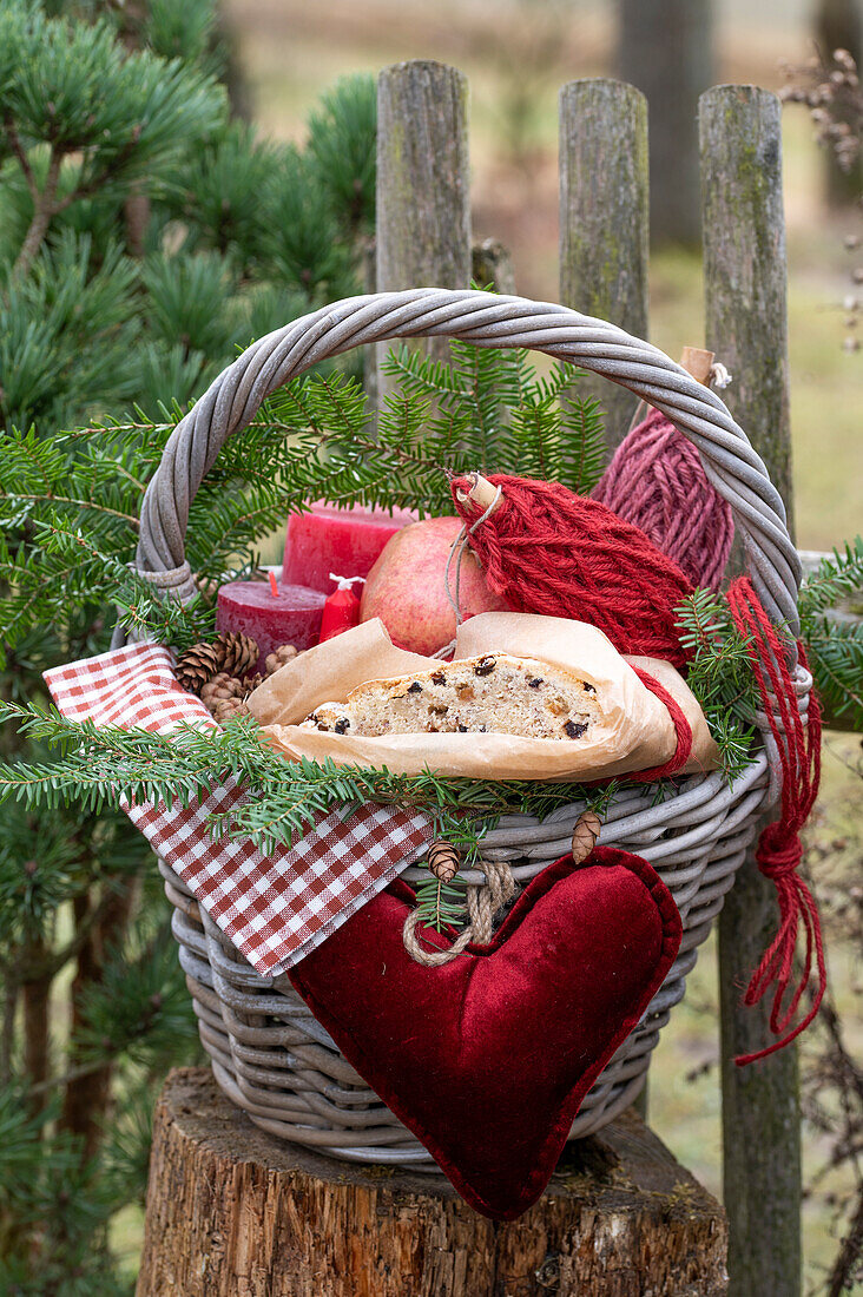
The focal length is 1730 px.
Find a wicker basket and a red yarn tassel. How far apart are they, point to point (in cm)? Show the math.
Wicker basket: pixel (664, 833), depth ≈ 90.1 cm
Red yarn tassel: pixel (786, 827), depth ≈ 91.6 cm
Gap across the image ≈ 6.7 cm
Depth gap = 91.6 − 90.1 = 1.5 cm
Distance = √(gap across the image² + depth gap²) = √(6.7² + 1.5²) = 6.9 cm
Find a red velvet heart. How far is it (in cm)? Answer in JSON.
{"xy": [498, 1019], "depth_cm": 82.4}
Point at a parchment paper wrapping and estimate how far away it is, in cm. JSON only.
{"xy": [487, 752], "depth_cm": 80.9}
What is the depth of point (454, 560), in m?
0.944
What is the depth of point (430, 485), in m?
1.038
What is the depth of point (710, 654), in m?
0.894
